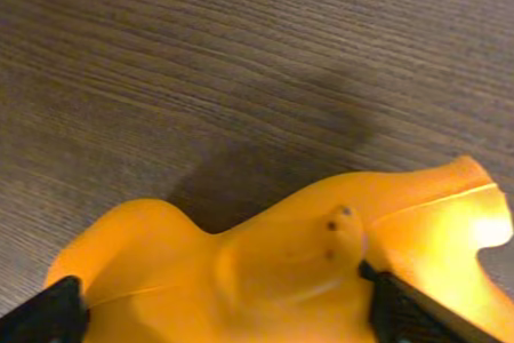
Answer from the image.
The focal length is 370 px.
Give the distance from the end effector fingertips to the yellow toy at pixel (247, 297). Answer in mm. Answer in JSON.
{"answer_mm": 5}
